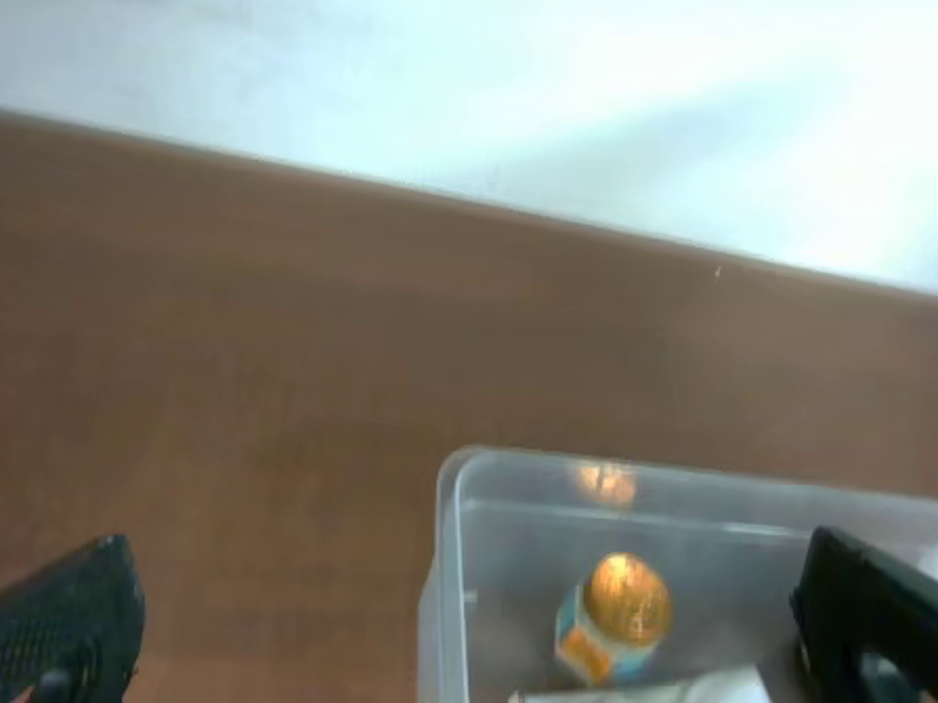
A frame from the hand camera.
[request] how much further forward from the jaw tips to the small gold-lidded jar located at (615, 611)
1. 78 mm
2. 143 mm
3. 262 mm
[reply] 2. 143 mm
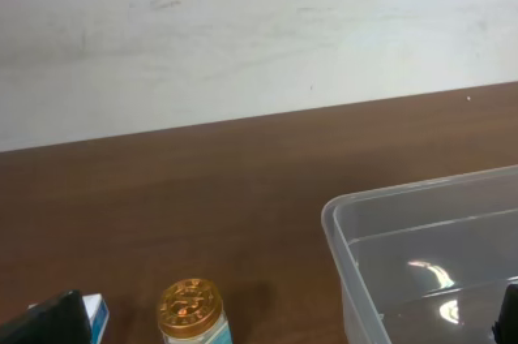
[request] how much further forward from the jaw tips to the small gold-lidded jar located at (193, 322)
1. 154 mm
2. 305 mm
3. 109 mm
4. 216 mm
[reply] 3. 109 mm
